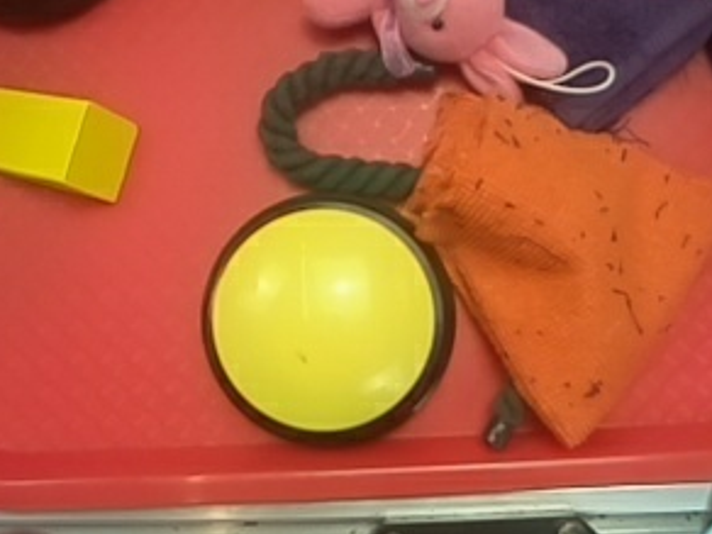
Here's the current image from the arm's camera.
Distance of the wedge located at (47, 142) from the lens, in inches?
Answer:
11.0 inches.
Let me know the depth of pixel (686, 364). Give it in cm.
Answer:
28.5 centimeters.
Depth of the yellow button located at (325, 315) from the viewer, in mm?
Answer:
255 millimeters.
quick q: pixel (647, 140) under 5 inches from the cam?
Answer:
No.
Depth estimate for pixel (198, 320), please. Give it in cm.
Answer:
29.3 centimeters.
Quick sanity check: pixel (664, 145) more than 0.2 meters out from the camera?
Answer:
Yes.
